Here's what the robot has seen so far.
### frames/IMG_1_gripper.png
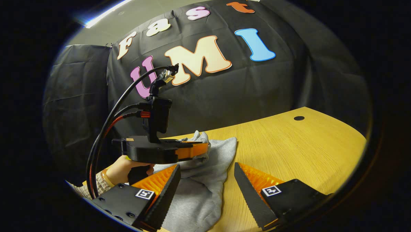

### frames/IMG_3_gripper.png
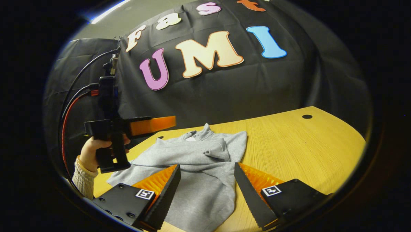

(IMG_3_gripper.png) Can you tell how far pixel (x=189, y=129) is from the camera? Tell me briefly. Its depth is about 71.4 cm.
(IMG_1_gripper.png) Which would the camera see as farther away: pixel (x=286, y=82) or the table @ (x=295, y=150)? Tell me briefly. It would be pixel (x=286, y=82).
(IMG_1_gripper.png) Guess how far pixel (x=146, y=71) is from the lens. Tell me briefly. Roughly 67.5 cm.
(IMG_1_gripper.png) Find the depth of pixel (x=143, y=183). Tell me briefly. Somewhere near 8.1 cm.
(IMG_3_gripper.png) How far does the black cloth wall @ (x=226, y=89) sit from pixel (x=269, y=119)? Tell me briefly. Approximately 29.9 cm.
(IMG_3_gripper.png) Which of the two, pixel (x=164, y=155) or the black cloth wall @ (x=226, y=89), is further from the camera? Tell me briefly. The black cloth wall @ (x=226, y=89) is deeper.
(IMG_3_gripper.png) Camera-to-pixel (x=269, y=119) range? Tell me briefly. I'd say 49.1 cm.
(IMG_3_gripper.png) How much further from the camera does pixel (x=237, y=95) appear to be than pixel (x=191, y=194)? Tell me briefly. That's about 41.3 cm.
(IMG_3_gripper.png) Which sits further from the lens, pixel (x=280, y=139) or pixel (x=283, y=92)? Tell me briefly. It would be pixel (x=283, y=92).
